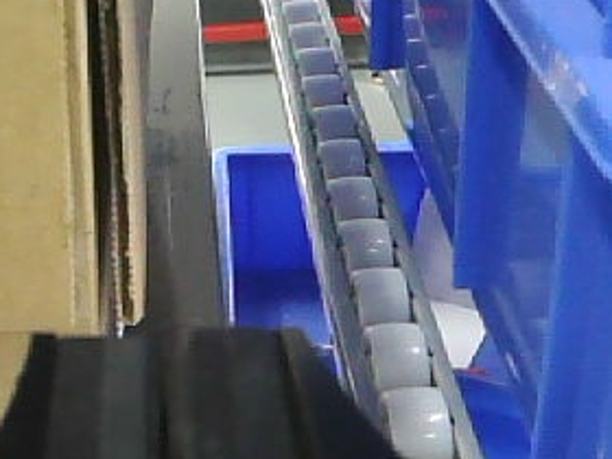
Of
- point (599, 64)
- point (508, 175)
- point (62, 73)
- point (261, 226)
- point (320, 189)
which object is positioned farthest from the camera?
point (261, 226)

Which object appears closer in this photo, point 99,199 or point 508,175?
point 99,199

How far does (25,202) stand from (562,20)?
162mm

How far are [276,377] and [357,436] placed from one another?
1.2 centimetres

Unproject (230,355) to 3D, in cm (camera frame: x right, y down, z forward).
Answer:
(-0.7, 1.2, 10.5)

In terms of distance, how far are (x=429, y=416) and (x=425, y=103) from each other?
0.578 ft

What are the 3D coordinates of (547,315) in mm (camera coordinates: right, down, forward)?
(78, 27, 376)

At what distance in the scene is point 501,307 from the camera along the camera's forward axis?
16.81 inches

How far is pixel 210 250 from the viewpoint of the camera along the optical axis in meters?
0.416

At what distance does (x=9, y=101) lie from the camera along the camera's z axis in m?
0.192

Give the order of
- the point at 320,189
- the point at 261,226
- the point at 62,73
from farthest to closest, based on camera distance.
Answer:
the point at 261,226, the point at 320,189, the point at 62,73

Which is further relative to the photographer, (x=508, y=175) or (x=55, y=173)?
(x=508, y=175)

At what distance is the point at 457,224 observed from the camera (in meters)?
0.432

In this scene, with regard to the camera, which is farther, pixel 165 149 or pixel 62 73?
pixel 165 149

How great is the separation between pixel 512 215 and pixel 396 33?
9.05 inches

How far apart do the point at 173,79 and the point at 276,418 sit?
0.454m

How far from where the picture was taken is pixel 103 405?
9.5 cm

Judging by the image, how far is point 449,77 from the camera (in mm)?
492

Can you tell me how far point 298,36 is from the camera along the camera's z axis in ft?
2.251

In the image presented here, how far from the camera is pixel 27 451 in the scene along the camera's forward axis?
89mm

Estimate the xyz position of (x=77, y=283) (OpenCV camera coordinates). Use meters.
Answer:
(-0.045, 0.011, 0.212)

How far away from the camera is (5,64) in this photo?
0.621 feet

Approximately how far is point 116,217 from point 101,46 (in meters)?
0.048
